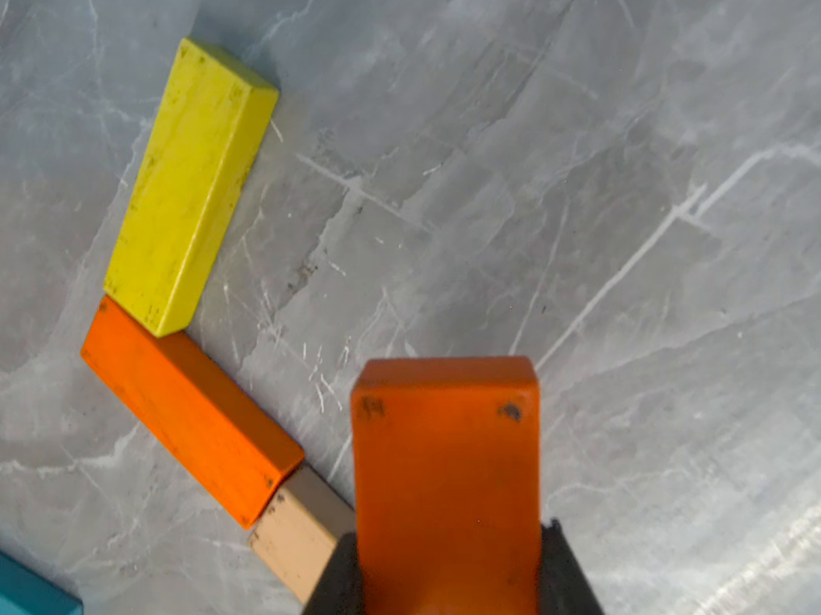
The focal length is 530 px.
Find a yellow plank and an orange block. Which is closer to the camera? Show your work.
Yellow plank: pixel (220, 100), depth ≈ 15.8 cm
Orange block: pixel (443, 417), depth ≈ 8.3 cm
Comparison: 8.3 < 15.8
Closer: orange block
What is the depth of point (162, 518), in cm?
21.9
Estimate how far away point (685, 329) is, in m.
0.138
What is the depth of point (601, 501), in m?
0.153
